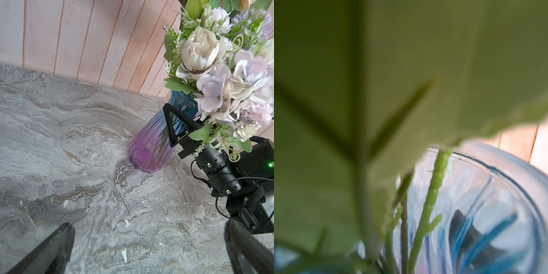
Question: Report fingertip-to-blue-purple vase near (151, 144) range. Round it. Answer in a sentence.
Answer: Right now, the blue-purple vase near (151, 144) is 0.27 metres from the gripper tips.

